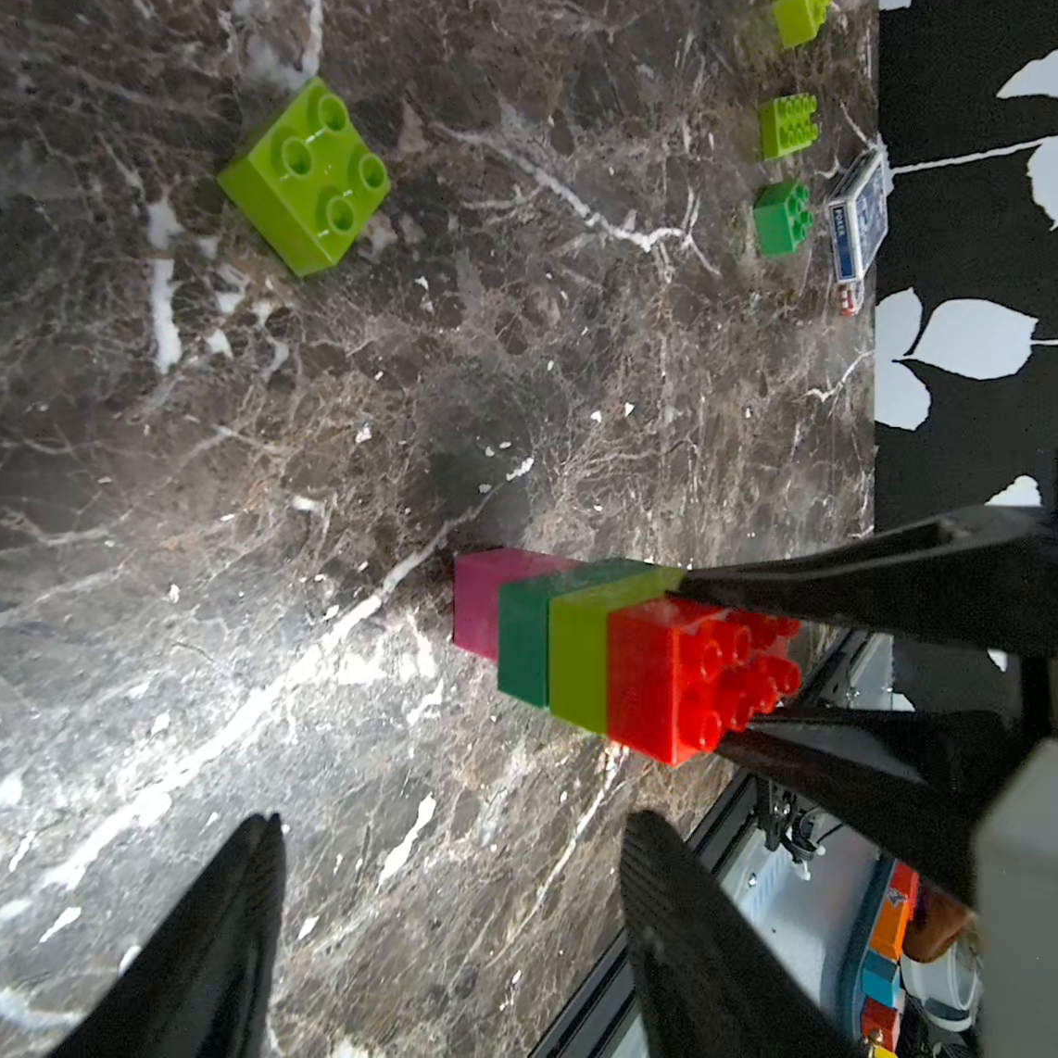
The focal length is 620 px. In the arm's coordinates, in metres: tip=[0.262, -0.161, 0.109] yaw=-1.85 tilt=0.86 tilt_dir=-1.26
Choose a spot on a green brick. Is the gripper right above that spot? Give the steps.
Green brick: pixel (306, 180)
Where the gripper would land: (191, 680)
Gap right in the picture ≈ 0.019 m
Gap up in the picture ≈ 0.118 m
Picture right, in the arm's axes = (cos(yaw), sin(yaw)) = (cos(-1.85), sin(-1.85)) = (-0.276, -0.961)
Picture up, in the arm's axes = (-sin(yaw), cos(yaw)) = (0.961, -0.276)
Move = gap right * picture right + gap up * picture up = 0.019 * (-0.276, -0.961) + 0.118 * (0.961, -0.276) = (0.108, -0.051) m
Target = tip + move = (0.262, -0.161) + (0.108, -0.051) = (0.370, -0.212) m
Distance to move = sqrt(0.108^2 + (-0.051)^2) = 0.119 m
Lined up (within 0.02 m)? 0.119 >= 0.02, so no
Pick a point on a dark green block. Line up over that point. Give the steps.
Dark green block: pixel (522, 673)
Where the gripper would land: (191, 680)
Gap right in the picture ≈ 0.079 m
Gap up in the picture ≈ -0.006 m
Picture right, in the arm's axes = (cos(yaw), sin(yaw)) = (cos(-1.85), sin(-1.85)) = (-0.276, -0.961)
Picture up, in the arm's axes = (-sin(yaw), cos(yaw)) = (0.961, -0.276)
Move = gap right * picture right + gap up * picture up = 0.079 * (-0.276, -0.961) + (-0.006) * (0.961, -0.276) = (-0.028, -0.074) m
Target = tip + move = (0.262, -0.161) + (-0.028, -0.074) = (0.234, -0.235) m
Distance to move = sqrt((-0.028)^2 + (-0.074)^2) = 0.079 m
Lined up to begin with (within 0.02 m)? 0.079 >= 0.02, so no
